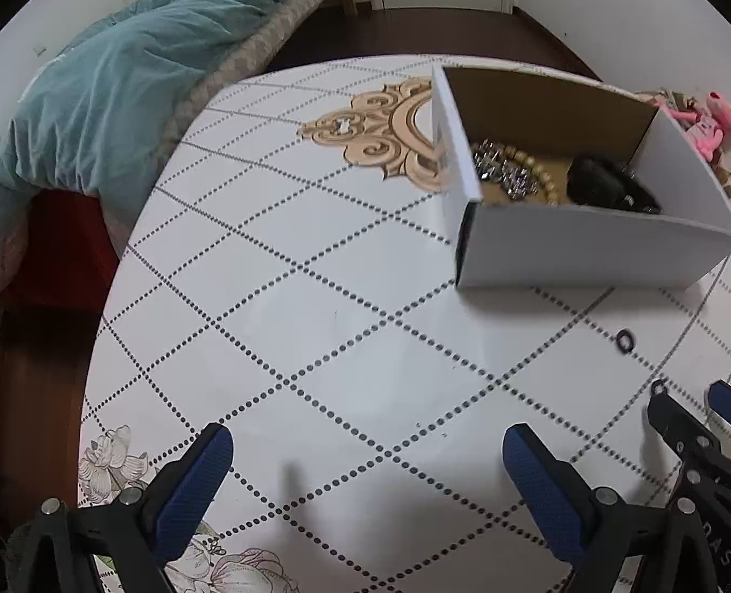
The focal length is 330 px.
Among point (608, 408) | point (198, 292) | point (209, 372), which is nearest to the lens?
point (608, 408)

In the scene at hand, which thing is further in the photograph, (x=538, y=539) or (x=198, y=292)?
(x=198, y=292)

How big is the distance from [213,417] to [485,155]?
23.9cm

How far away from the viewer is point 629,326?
15.0 centimetres

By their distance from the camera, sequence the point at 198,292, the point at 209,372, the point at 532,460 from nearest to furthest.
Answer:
1. the point at 532,460
2. the point at 209,372
3. the point at 198,292

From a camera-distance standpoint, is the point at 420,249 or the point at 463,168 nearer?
the point at 463,168

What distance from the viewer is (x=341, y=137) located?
0.805 ft

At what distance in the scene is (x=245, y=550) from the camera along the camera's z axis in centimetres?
12.7

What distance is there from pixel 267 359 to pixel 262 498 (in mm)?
75

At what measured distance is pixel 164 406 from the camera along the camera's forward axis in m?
0.17

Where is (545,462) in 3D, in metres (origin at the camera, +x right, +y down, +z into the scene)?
(0.054, 0.048, 0.078)

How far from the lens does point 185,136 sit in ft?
0.97

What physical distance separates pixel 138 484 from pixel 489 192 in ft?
0.97

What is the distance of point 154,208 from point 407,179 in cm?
22.0

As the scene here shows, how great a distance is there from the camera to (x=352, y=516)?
13.1 centimetres

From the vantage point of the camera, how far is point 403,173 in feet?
0.71

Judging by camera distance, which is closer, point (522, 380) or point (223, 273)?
point (522, 380)

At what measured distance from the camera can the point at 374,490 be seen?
0.14 meters

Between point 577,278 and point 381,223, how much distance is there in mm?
120

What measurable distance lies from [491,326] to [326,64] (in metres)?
0.35

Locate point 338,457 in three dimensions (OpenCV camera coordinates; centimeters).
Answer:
(-1.3, 7.7, 14.5)

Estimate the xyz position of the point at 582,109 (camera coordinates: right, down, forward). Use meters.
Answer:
(0.150, -0.137, 0.168)

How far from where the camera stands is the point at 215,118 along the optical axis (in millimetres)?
301
